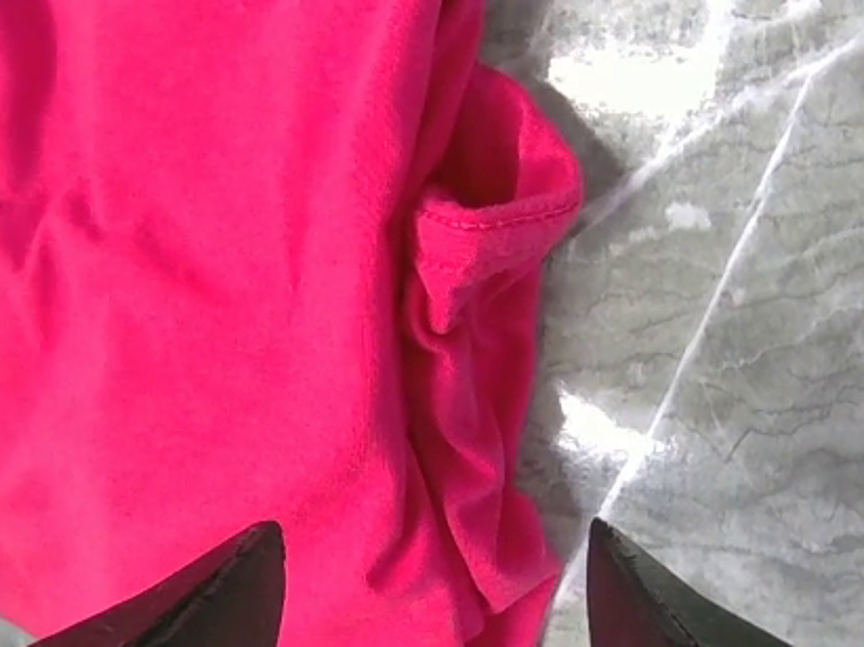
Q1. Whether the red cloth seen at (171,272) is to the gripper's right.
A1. no

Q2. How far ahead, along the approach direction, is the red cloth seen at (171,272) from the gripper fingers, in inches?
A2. Close to 2.8 in.

